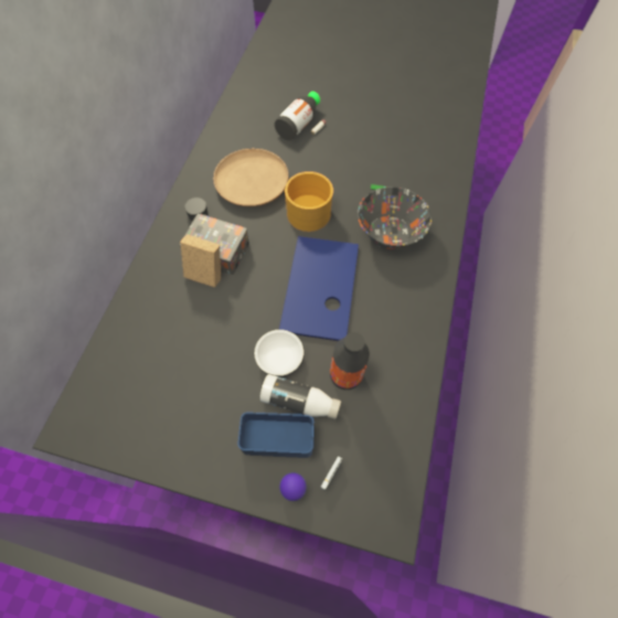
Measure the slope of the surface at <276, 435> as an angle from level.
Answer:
0 degrees
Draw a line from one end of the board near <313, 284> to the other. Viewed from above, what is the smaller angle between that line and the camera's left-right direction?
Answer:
81 degrees
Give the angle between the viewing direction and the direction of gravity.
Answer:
27 degrees
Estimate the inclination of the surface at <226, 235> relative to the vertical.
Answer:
90 degrees
